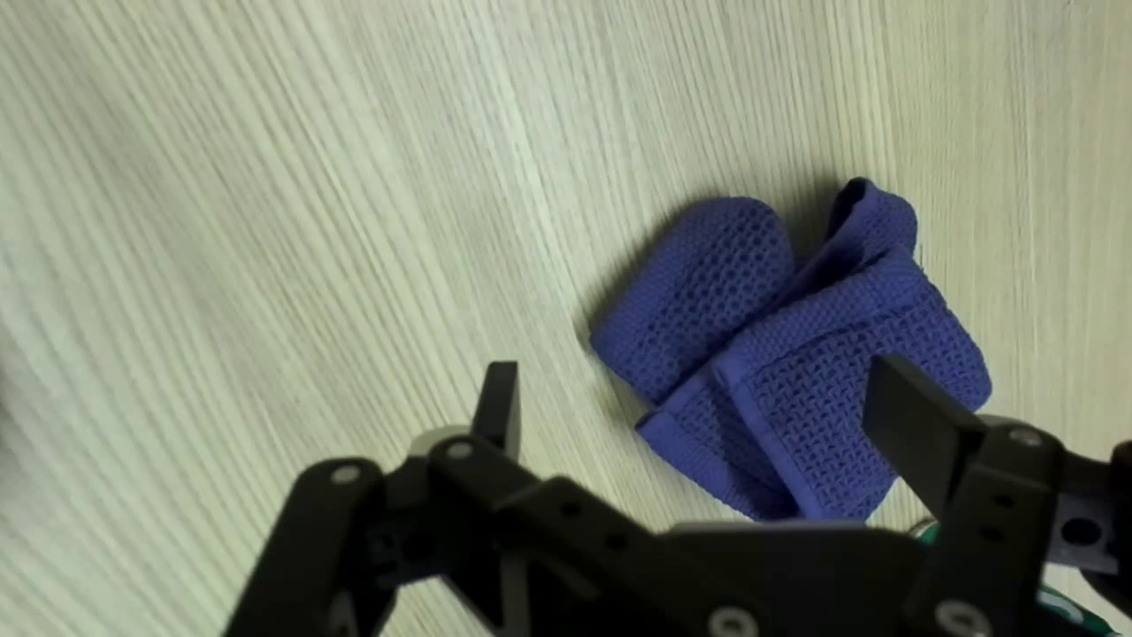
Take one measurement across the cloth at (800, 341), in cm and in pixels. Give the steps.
Real size ≈ 15.3 cm
Edge pixels: (674, 466), (915, 229)
Apparent size = sqrt((915 - 674)^2 + (466 - 229)^2) = 338 px
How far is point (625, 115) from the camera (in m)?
0.245
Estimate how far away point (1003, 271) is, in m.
0.376
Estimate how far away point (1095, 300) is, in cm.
42.8
